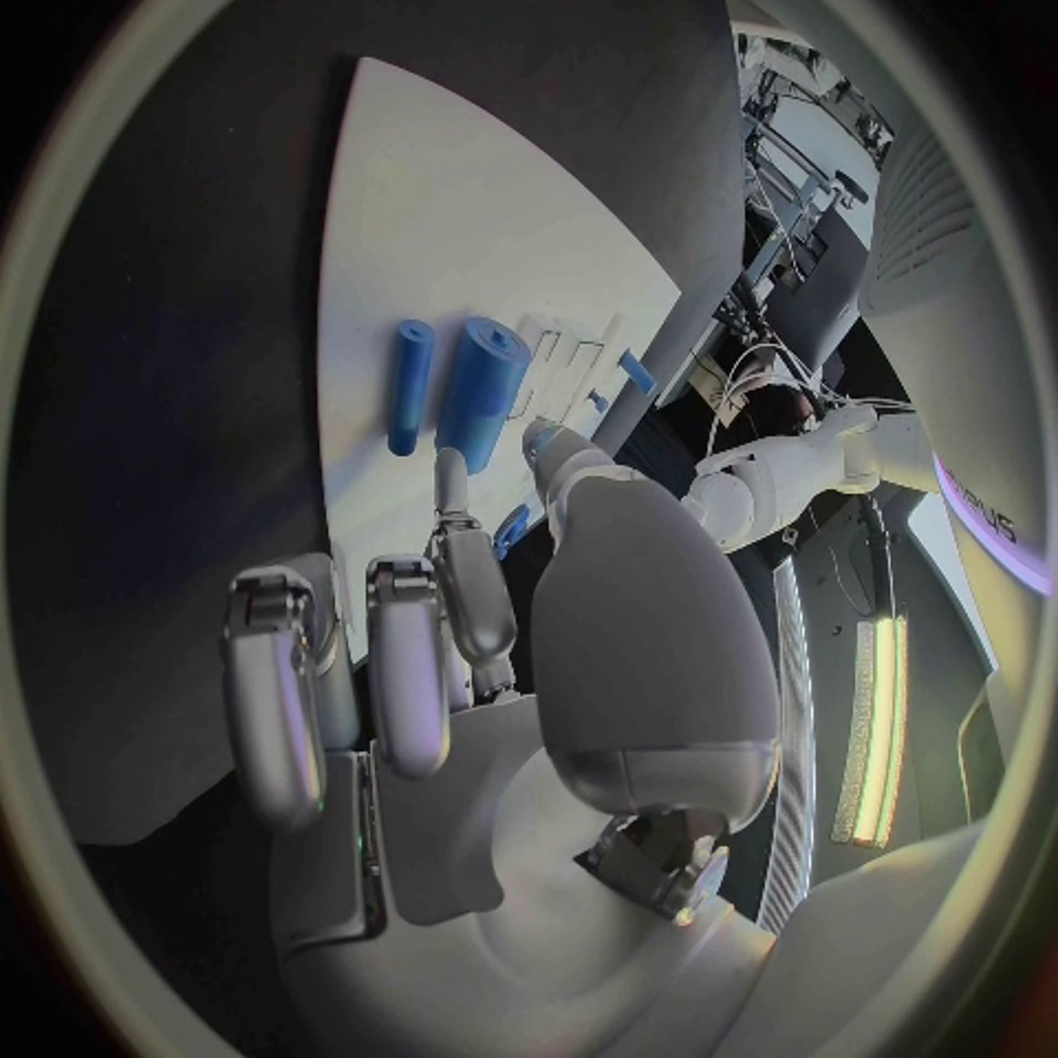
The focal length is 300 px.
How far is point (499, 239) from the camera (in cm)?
10.3
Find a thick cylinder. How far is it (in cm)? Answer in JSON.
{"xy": [481, 393], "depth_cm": 12.3}
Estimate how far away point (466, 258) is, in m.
0.099
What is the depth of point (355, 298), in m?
0.079
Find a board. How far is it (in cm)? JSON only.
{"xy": [422, 221], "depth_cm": 7.7}
